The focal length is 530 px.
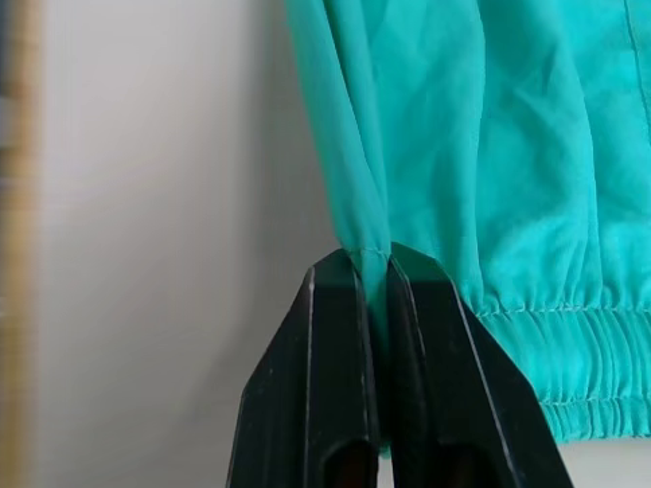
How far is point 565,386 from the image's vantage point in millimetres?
104

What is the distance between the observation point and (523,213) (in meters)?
0.113

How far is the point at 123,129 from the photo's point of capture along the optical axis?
0.138 meters

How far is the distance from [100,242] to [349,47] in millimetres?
72

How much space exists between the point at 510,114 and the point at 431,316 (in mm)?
73

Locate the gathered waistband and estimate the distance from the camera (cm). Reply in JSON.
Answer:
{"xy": [623, 362], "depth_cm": 10.7}

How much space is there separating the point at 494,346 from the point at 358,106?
58 millimetres

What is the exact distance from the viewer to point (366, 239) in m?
0.087

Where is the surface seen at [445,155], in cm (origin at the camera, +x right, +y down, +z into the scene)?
(2.6, -1.9, 11.2)

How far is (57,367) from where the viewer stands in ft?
0.367

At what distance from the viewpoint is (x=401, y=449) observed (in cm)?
7.0

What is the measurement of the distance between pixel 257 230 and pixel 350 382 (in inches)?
2.54

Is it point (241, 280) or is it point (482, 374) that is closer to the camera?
point (482, 374)

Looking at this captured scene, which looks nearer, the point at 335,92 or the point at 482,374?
the point at 482,374

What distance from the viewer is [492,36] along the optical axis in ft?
0.416

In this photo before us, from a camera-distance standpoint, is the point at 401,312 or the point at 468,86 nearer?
the point at 401,312

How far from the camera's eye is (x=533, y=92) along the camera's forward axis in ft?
0.403

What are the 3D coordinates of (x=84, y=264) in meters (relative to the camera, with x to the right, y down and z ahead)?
(-0.055, 0.004, 0.122)
